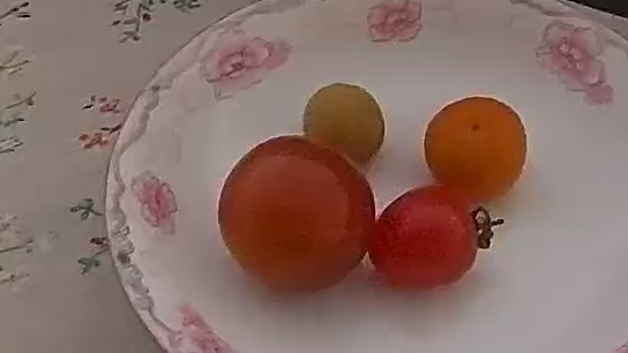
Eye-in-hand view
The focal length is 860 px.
[request] If you number the objects in this photo along a horizontal line so that the small red tomato at x=427, y=235 gets a smaller number than the big tomato at x=297, y=212, do you start counting from the right or left?
[reply] right
[request] If I drag the small red tomato at x=427, y=235 straight away from the big tomato at x=297, y=212, which way does it move in the image, left or right?
[reply] right
[request] Which way should the wrist camera pan, right or left, to push the white floral plate at x=600, y=250 out of the image soonest?
[reply] left
